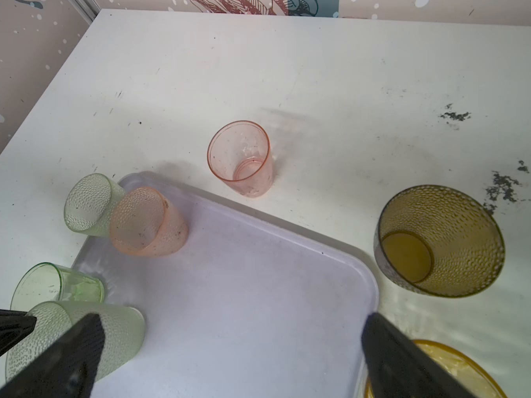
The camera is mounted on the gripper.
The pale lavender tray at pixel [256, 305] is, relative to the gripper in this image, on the right.
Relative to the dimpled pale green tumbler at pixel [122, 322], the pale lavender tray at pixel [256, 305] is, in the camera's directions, 0.149 meters right, 0.015 meters up and 0.006 meters forward.
